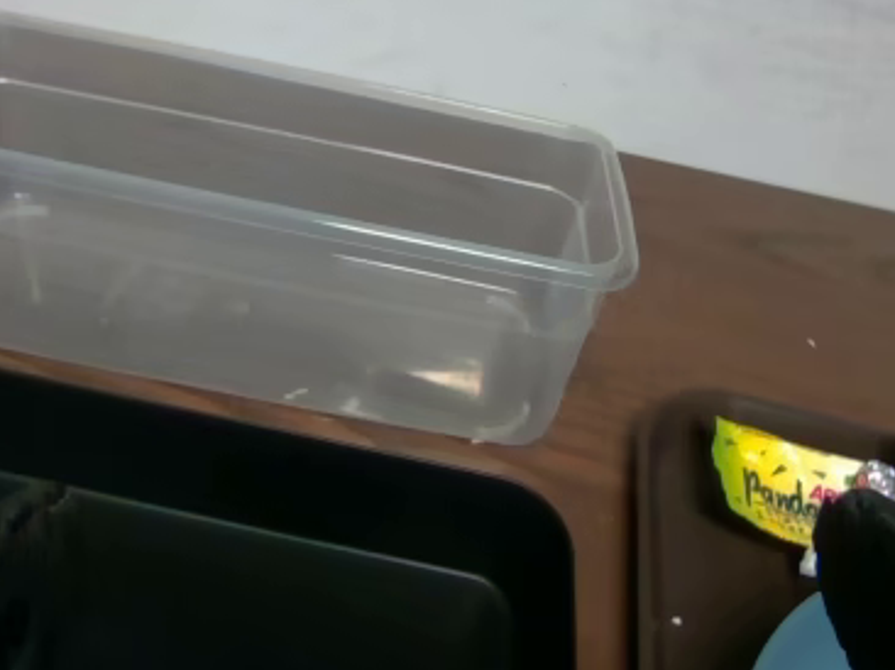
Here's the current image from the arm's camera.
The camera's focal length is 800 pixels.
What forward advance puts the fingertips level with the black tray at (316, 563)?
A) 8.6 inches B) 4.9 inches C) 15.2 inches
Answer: B
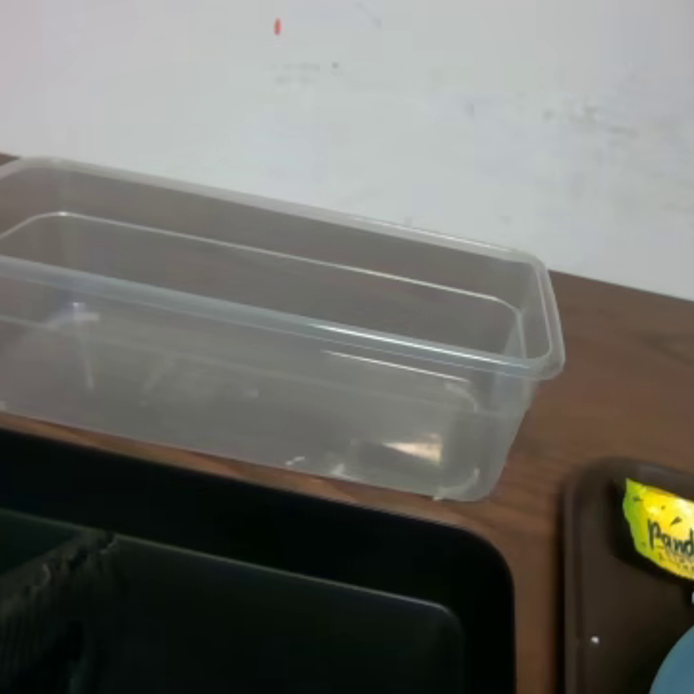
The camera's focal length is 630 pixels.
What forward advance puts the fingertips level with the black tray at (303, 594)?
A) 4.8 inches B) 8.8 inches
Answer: A
